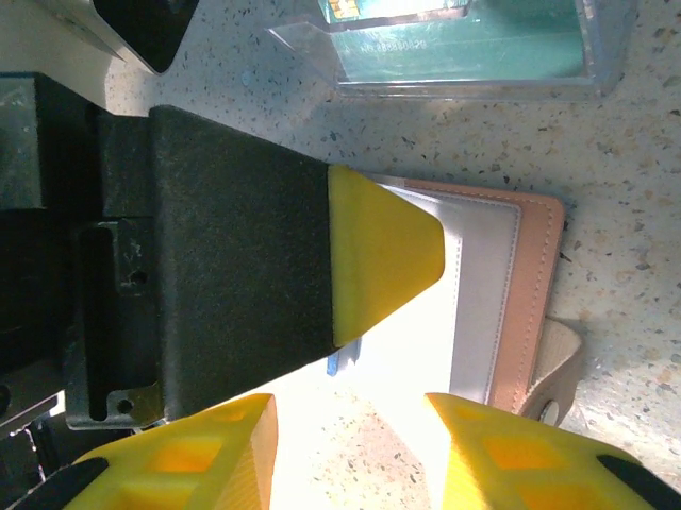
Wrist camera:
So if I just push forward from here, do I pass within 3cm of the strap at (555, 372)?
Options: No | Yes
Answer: No
